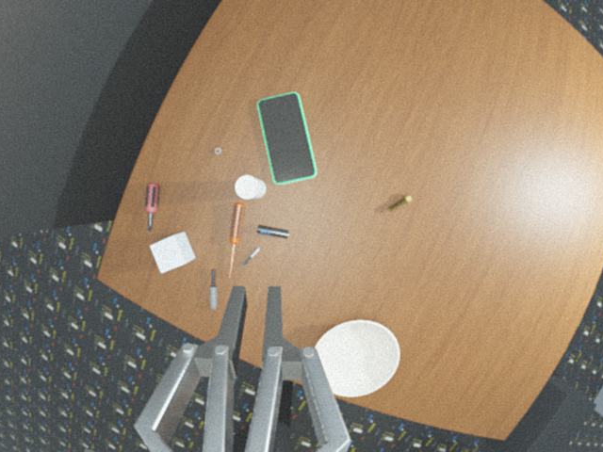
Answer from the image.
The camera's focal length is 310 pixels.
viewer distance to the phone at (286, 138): 19.2 in.
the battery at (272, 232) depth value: 19.5 in.
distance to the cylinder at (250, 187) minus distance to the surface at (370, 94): -2.8 in.
